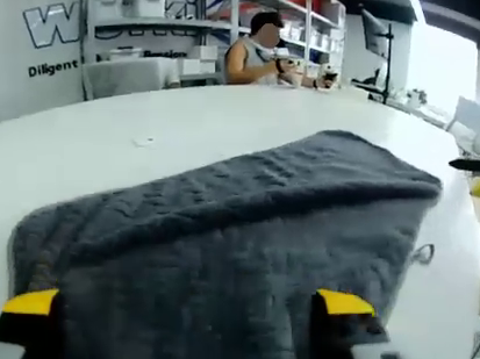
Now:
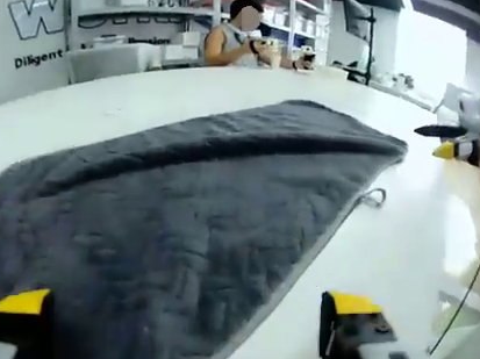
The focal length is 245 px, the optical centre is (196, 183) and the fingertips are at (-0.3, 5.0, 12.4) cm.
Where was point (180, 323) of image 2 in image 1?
out of view
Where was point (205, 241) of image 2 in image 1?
[289, 331]
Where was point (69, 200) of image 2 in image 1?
[116, 275]
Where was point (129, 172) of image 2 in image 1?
[186, 237]
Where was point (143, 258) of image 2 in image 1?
out of view
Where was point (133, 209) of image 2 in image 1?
[202, 292]
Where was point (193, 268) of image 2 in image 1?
out of view
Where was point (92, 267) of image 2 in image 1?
out of view
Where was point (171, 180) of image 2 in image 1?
[237, 249]
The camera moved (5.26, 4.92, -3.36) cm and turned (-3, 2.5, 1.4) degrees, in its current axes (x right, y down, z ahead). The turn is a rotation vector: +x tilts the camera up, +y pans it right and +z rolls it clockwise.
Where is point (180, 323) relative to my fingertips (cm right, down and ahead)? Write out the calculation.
Same point in image 1: out of view, so can't triangulate
Depth ≈ 12.4 cm
Right of the camera ≈ -0.9 cm
Down from the camera ≈ 8.1 cm
Offset = (right, down, depth) - fingertips = (-0.9, 8.1, 12.4) - (-0.3, 5.0, 12.4) = (-0.6, 3.1, 0.0) cm
Between the fingers? no
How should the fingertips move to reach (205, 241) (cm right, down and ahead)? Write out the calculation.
Same point in image 1: (289, 331)
Lens distortion: too large to triangulate
Depth ≈ 17.8 cm
Right of the camera = (x - centre x) * depth / focal length = (205 - 196) * 17.8 / 245 = 0.7 cm
Down from the camera = (y - centre y) * depth / focal length = (241 - 183) * 17.8 / 245 = 4.2 cm
Offset = (right, down, depth) - fingertips = (0.7, 4.2, 17.8) - (-0.3, 5.0, 12.4) = (1.0, -0.8, 5.4) cm
Between the fingers? no
